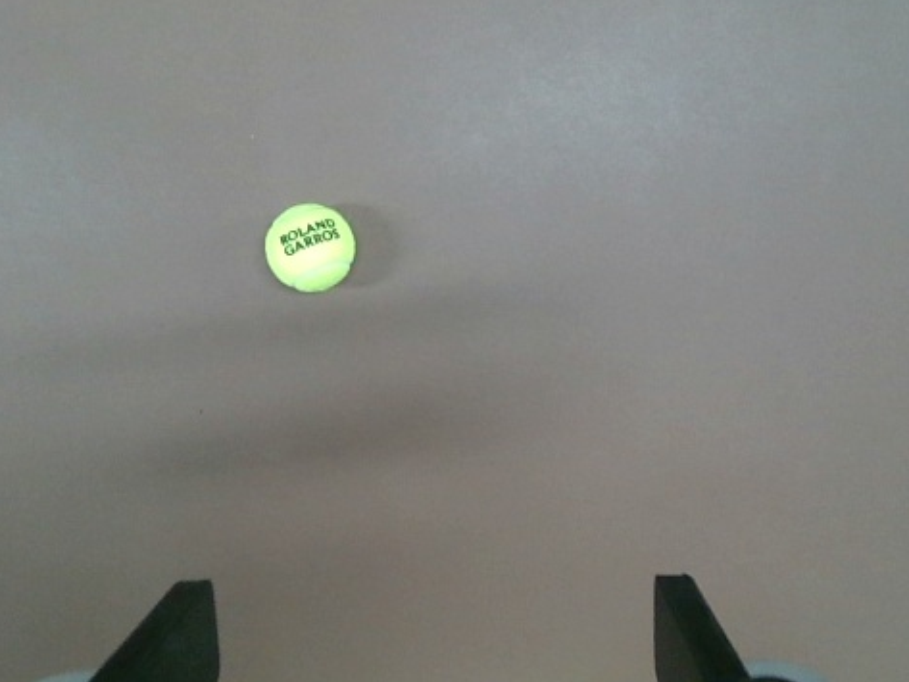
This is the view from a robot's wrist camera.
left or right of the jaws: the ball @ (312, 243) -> left
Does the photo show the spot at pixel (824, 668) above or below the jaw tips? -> below
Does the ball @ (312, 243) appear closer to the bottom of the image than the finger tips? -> no
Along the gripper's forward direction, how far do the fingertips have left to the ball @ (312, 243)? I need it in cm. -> 39.9cm
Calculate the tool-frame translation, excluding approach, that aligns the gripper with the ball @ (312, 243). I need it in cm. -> 11.3cm to the left; 7.0cm up
